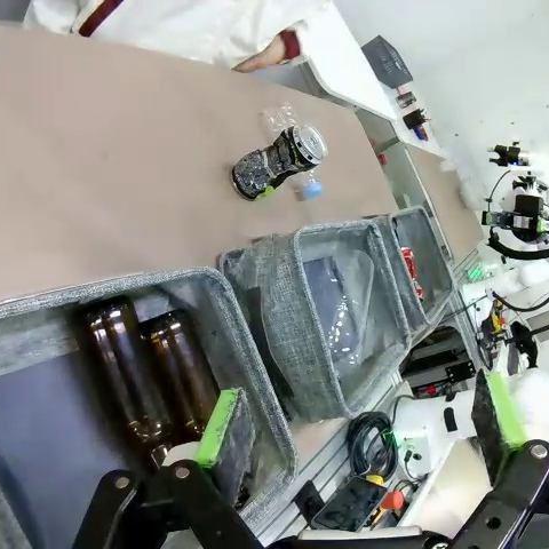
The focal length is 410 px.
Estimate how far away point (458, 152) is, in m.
3.005
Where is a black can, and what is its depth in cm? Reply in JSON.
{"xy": [299, 149], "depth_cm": 48.5}
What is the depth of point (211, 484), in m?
0.094
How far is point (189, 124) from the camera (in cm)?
52.9
